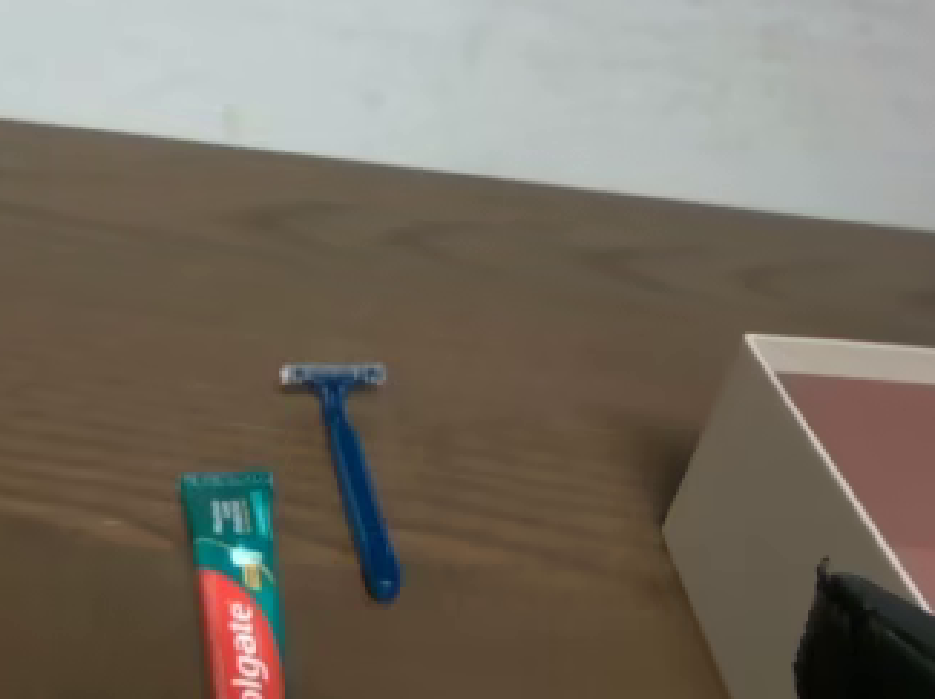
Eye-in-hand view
Prompt: how much do we shift the wrist sideways to center the fingers on the toothpaste at (225,499)
In inches, please.
Response: left 1.5

